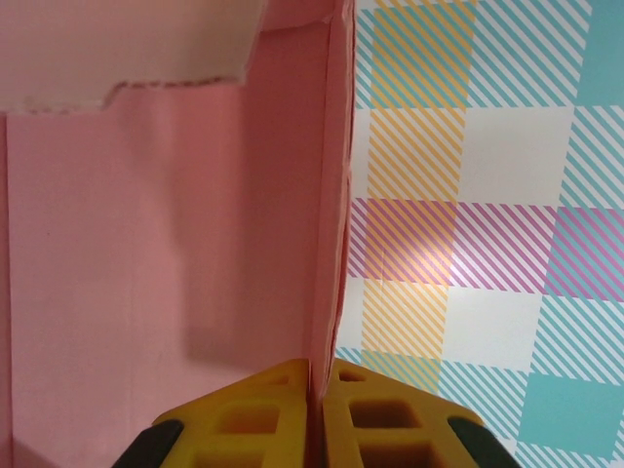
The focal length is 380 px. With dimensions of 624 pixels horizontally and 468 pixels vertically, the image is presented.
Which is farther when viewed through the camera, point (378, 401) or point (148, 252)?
point (148, 252)

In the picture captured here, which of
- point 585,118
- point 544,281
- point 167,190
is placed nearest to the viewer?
point 167,190

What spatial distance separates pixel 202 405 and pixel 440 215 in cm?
34.1

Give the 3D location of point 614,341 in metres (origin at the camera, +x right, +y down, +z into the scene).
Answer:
(0.291, 0.101, 0.359)

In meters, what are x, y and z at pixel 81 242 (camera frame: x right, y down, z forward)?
(-0.072, 0.002, 0.121)

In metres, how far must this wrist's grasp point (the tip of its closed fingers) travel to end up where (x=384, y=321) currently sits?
0.34

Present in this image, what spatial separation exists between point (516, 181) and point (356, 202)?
14.8cm

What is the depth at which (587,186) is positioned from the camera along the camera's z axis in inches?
13.08

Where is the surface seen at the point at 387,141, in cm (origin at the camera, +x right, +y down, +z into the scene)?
(7.7, -8.9, 36.6)

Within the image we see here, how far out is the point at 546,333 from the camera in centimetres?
37.5

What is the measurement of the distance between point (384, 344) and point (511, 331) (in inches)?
5.08

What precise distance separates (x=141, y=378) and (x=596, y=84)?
0.39 m

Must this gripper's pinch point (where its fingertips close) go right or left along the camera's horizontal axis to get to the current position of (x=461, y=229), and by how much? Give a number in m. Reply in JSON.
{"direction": "right", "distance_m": 0.148}

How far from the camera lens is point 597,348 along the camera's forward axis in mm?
365

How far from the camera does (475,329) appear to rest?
1.289 ft

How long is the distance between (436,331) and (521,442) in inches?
6.12

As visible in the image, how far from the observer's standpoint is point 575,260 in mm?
351

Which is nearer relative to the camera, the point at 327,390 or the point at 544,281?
the point at 327,390

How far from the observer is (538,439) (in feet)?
1.33

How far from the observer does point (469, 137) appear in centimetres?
34.7

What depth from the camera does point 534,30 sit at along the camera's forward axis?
1.026 feet

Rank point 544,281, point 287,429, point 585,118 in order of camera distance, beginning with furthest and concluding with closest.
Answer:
point 544,281 → point 585,118 → point 287,429

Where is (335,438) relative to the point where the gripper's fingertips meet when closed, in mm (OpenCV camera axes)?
(3, -4, -35)

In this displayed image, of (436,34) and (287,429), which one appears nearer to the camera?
(287,429)

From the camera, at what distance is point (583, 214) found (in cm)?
33.9

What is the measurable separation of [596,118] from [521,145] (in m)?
0.06

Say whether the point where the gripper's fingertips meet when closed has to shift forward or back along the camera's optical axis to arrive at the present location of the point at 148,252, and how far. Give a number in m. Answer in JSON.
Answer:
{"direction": "forward", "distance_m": 0.028}
